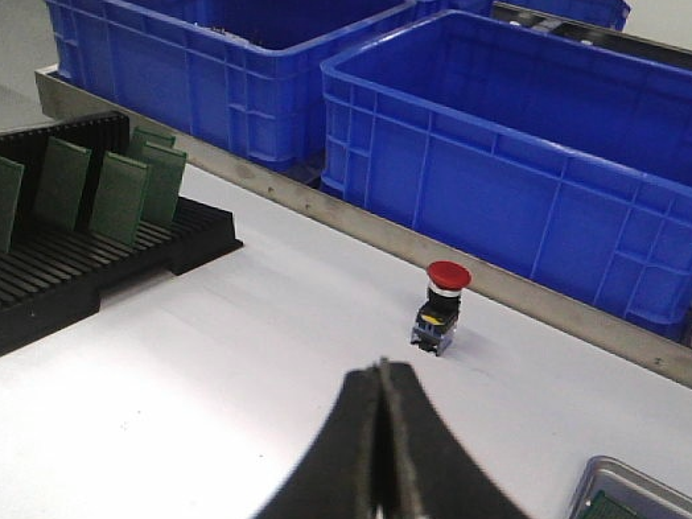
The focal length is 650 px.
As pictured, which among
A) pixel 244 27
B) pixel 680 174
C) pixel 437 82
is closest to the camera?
pixel 680 174

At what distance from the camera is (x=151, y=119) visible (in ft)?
2.881

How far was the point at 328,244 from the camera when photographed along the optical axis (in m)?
0.724

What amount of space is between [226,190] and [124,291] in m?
0.247

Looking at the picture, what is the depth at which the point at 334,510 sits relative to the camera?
7.3 centimetres

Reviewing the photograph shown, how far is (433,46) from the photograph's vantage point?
0.878 m

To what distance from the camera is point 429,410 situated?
94 mm

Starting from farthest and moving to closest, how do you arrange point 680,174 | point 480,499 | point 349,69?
point 680,174 > point 349,69 > point 480,499

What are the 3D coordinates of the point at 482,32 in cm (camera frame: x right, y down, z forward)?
(18.6, -31.0, 87.4)

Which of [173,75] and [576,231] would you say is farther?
[173,75]

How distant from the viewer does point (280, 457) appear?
0.454m

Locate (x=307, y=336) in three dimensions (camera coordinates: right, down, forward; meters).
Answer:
(-0.034, 0.067, 0.576)

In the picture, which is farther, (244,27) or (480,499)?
(244,27)

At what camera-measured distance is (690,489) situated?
0.484 meters

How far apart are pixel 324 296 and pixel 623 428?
286 millimetres

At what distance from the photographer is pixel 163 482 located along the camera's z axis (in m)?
0.423

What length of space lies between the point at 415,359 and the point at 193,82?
455 millimetres

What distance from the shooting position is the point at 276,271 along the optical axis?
2.168 ft

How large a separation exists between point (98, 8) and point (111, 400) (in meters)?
0.562

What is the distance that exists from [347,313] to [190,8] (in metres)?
0.729

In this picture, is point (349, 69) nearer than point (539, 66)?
Yes

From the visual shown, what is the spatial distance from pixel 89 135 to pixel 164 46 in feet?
0.575

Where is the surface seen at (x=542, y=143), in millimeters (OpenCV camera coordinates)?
(177, -105, 581)
